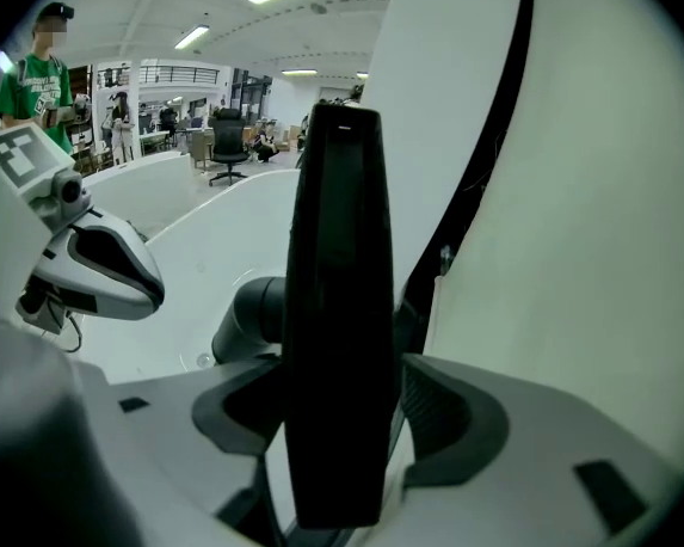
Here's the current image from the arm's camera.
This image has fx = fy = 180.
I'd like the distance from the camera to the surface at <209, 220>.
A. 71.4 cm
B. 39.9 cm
A. 71.4 cm
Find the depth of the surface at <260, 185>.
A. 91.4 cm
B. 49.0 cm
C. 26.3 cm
A. 91.4 cm
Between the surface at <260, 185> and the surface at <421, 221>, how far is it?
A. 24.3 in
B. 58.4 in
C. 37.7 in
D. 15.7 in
C. 37.7 in
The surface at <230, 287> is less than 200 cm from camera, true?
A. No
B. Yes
B. Yes
